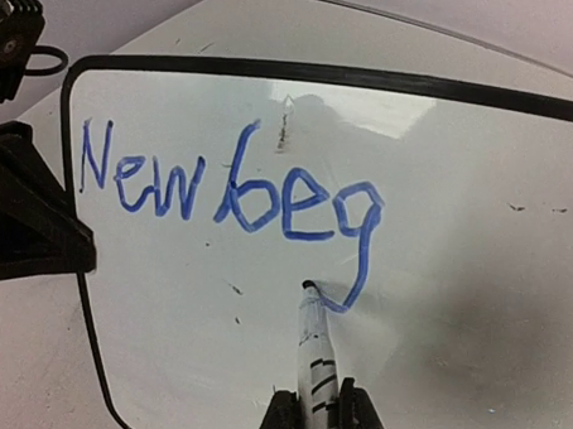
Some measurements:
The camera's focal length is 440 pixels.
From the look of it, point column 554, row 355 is 0.122 metres from the camera.
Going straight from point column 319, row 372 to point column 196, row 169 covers 0.084 metres.
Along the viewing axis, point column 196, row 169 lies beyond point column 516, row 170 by 0.039 metres.
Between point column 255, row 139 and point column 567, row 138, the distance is 0.094 metres.
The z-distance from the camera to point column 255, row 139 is 0.137 metres.
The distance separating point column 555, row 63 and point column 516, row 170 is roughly 0.484 metres.
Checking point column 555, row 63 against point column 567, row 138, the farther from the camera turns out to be point column 555, row 63.
